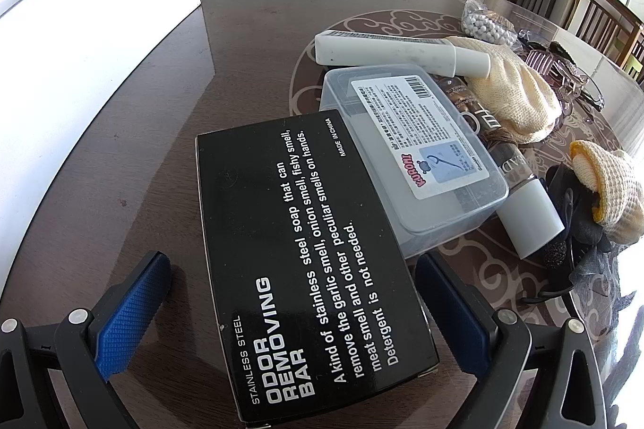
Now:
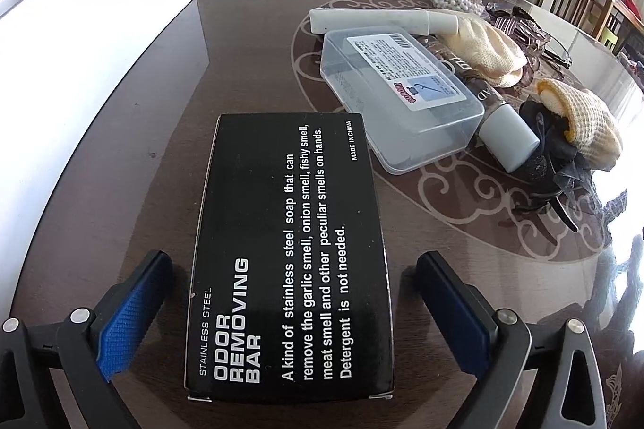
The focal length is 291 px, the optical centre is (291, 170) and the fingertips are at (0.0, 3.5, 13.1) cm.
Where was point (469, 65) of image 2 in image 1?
[497, 121]
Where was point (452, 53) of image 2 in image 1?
[479, 102]
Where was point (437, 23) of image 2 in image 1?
[465, 64]
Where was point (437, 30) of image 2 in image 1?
[465, 72]
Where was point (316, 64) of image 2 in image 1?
[317, 101]
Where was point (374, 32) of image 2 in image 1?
[387, 74]
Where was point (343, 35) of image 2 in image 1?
[348, 77]
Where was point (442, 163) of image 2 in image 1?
[446, 246]
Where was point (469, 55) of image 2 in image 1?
[498, 107]
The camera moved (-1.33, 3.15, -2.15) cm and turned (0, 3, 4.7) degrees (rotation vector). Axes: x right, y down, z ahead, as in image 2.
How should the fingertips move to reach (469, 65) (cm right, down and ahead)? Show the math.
In image 1: (497, 121)
Lens distortion: too large to triangulate
Depth: about 15.6 cm
Right of the camera: about 11.7 cm
Down from the camera: about -6.9 cm
From the fingertips = (right, down, depth) - fingertips = (11.7, -6.9, 15.6) - (0.0, 3.5, 13.1) = (11.7, -10.4, 2.5) cm
Between the fingers? no
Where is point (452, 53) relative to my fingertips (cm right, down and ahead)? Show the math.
In image 1: (479, 102)
Lens distortion: too large to triangulate
Depth: about 15.3 cm
Right of the camera: about 10.3 cm
Down from the camera: about -7.5 cm
From the fingertips = (right, down, depth) - fingertips = (10.3, -7.5, 15.3) - (0.0, 3.5, 13.1) = (10.3, -11.0, 2.2) cm
Between the fingers? no
